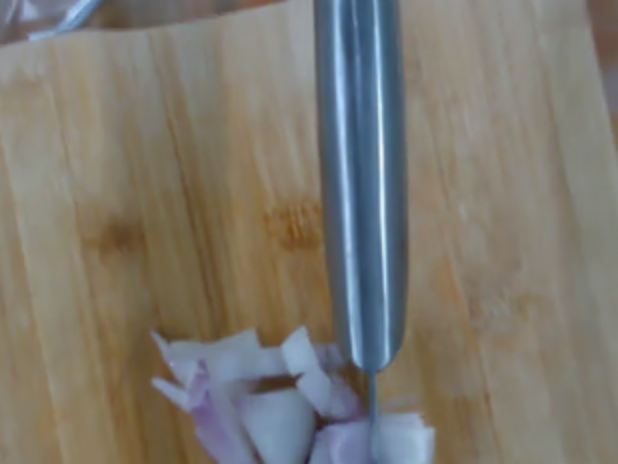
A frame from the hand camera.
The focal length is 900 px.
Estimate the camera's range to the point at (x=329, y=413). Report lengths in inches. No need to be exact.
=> 11 in
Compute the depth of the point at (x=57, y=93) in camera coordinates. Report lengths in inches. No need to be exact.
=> 12 in
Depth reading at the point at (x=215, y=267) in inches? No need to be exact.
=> 12 in
